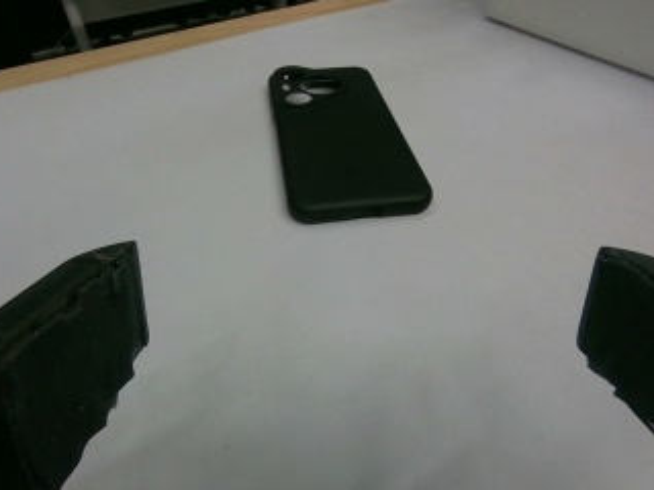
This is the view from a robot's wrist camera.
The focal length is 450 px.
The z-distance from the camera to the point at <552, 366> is 17.6 centimetres.
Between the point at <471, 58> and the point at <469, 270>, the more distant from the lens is the point at <471, 58>.
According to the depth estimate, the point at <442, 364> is 17.6 centimetres from the camera.
